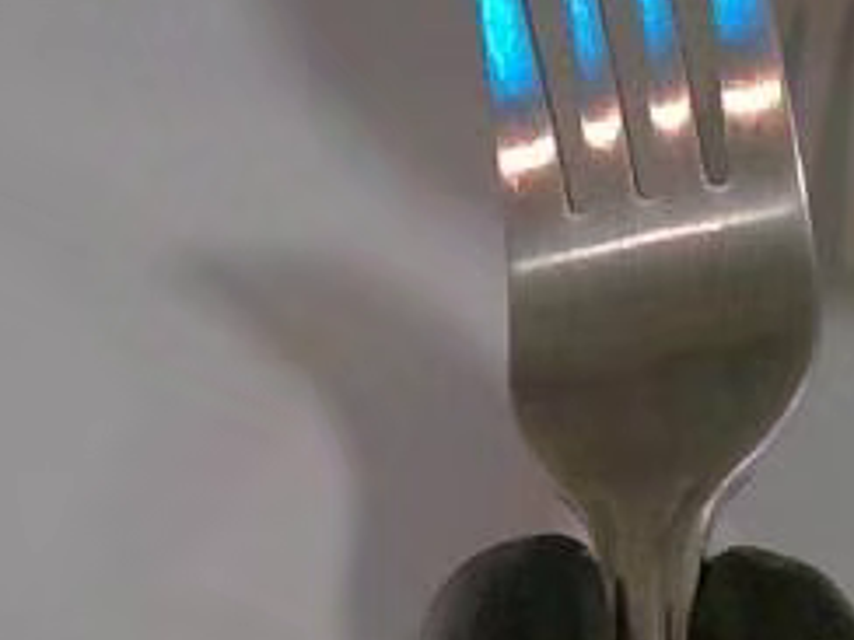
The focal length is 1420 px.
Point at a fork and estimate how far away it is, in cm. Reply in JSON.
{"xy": [659, 229], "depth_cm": 11.7}
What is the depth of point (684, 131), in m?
0.121
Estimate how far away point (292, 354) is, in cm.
14.0
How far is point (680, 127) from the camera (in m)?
0.121
